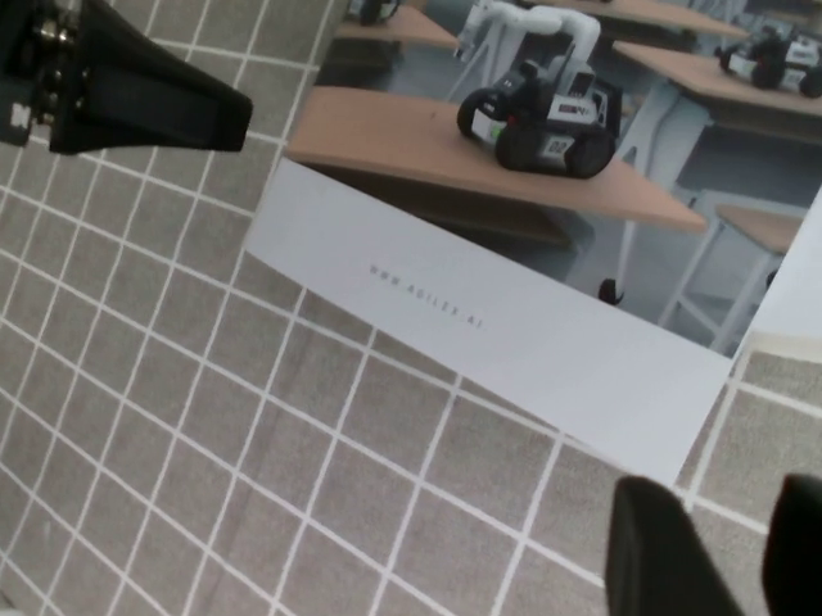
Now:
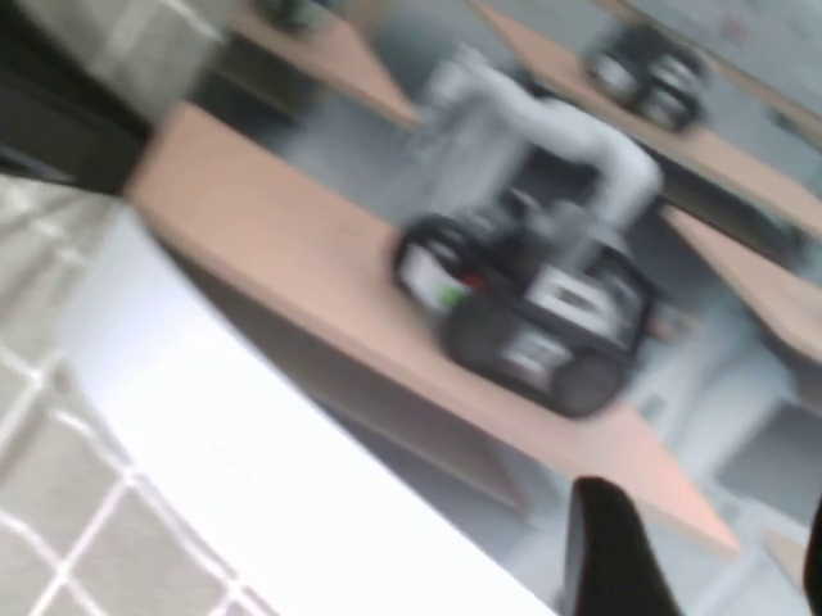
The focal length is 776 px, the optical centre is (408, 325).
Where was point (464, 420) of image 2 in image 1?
[520, 203]
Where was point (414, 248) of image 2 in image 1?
[475, 112]
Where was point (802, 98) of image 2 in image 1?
out of view
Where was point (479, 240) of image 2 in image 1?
[505, 94]
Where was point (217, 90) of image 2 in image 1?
[334, 72]
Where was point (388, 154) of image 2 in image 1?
[446, 66]
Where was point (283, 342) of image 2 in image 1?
[401, 195]
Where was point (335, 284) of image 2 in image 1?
[428, 149]
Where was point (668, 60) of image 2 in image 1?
out of view
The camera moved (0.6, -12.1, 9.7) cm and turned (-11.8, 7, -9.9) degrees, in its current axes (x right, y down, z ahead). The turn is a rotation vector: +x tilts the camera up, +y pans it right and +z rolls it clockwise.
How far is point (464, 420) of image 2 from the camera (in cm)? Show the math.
Match in image 1: (520, 203)
Lens distortion: small
Corrected for the turn = (520, 203) rotated by (11.8, -7, 9.9) degrees = (462, 49)
Disparity in y = 49 - 420 = -371 px
Pixels from centre = 49 - 325 = -276 px
Depth = (focal length * move down - pixels from centre * move ahead) / disparity = (776 * (-12.1) - (-276) * 9.7) / (-371) = (-9389.6 - (-2677.2)) / (-371) = -6712.4 / (-371) = 18.1 cm
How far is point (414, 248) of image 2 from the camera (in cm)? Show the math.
Match in image 1: (475, 112)
Lens distortion: small
Corrected for the turn = (475, 112) rotated by (11.8, -7, 9.9) degrees = (435, -62)
Disparity in y = -62 - 248 = -310 px
Pixels from centre = -62 - 325 = -387 px
Depth = (focal length * move down - pixels from centre * move ahead) / disparity = (776 * (-12.1) - (-387) * 9.7) / (-310) = (-9389.6 - (-3753.9)) / (-310) = -5635.7 / (-310) = 18.2 cm
